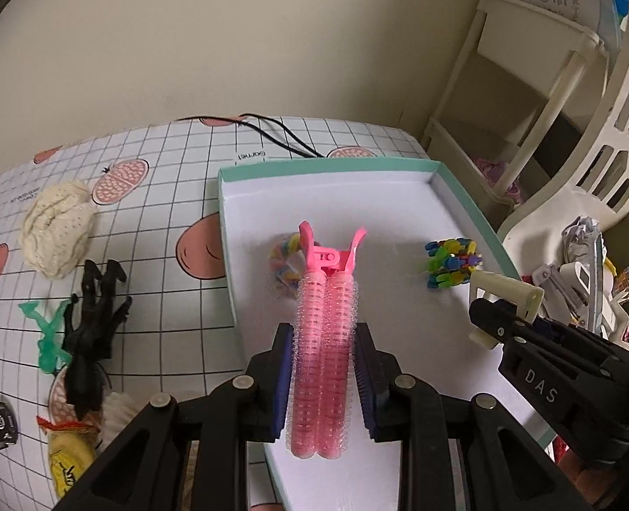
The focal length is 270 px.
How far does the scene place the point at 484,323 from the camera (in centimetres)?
15.0

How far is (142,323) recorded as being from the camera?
15.3 cm

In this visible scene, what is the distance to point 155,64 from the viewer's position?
0.26 m

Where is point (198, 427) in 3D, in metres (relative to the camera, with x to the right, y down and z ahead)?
(-0.035, 0.051, 0.064)

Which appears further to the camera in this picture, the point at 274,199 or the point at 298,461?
the point at 274,199

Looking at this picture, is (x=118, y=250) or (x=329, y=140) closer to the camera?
(x=118, y=250)

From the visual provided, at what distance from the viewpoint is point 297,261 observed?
16.1cm

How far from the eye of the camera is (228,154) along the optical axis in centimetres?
26.3

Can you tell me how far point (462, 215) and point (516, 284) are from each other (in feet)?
0.41

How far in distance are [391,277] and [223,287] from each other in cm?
12.5

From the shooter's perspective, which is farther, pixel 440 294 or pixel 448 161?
pixel 448 161

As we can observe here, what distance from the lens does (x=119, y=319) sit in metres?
0.13

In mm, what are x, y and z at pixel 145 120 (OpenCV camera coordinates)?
(-265, -214, 327)

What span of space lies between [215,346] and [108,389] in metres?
0.08

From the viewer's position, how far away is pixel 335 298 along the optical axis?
114 millimetres

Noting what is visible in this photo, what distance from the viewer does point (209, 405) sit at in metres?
0.07

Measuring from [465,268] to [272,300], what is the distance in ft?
0.47

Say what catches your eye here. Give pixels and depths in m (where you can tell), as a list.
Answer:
- grid-patterned tablecloth [166, 170]: 0.237 m
- pink roller hair clip [324, 347]: 0.107 m
- yellow pouch [69, 458]
- pastel hair scrunchie [284, 263]: 0.163 m
